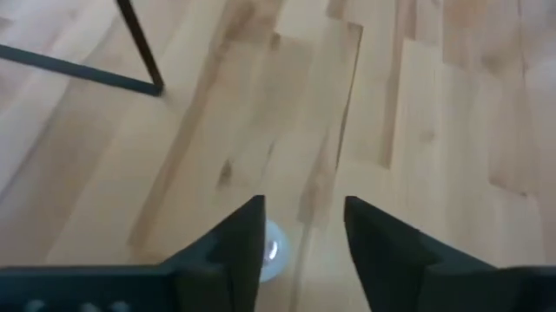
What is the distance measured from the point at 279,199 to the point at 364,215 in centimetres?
13.0

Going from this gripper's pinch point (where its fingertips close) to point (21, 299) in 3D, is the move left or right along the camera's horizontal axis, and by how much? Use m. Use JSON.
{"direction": "left", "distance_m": 0.043}

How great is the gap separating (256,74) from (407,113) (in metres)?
0.142

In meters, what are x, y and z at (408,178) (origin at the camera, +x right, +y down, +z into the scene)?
(0.106, 0.017, 0.231)

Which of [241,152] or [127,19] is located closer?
[127,19]

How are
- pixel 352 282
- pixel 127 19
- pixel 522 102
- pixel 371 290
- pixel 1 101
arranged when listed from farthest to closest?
pixel 522 102, pixel 1 101, pixel 352 282, pixel 127 19, pixel 371 290

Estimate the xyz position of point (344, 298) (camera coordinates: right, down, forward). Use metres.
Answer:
(0.044, 0.096, 0.191)

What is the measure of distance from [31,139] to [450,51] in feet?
1.275

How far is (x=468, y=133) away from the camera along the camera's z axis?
25.6 centimetres

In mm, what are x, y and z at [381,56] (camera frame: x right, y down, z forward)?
(101, -102, 280)

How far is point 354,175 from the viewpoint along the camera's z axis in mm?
227

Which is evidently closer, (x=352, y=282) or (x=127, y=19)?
(x=127, y=19)

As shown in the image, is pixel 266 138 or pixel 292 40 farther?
pixel 292 40

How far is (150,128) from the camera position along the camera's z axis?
0.729 feet

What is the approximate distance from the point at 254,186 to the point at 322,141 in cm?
6.9

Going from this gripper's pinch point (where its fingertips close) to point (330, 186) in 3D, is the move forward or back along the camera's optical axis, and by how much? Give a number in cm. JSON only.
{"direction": "forward", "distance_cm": 11.1}

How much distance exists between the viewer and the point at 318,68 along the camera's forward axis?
266 millimetres

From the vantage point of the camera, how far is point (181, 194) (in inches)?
8.08

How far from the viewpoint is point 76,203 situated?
19.4cm

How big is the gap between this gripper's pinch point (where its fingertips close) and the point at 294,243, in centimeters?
10.1

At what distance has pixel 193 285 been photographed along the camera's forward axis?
0.133 ft

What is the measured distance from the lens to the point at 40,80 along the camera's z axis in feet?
0.746

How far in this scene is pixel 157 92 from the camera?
23.3 cm

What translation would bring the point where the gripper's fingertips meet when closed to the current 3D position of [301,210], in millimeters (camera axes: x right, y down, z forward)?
(5, 20, 101)

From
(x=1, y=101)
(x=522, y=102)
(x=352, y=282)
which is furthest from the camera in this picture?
(x=522, y=102)

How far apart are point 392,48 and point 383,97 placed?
2.57 inches

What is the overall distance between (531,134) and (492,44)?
0.367ft
